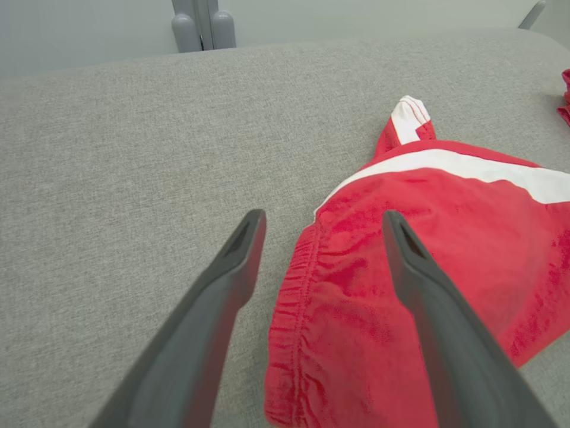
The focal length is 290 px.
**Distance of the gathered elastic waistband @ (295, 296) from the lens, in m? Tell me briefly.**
0.146 m.

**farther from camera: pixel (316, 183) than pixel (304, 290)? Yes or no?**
Yes

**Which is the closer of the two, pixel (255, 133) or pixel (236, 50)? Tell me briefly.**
Pixel (255, 133), it seems.

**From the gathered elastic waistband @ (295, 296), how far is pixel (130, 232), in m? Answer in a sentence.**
It comes to 0.120 m.

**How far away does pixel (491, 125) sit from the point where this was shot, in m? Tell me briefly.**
Roughly 0.271 m from the viewpoint.

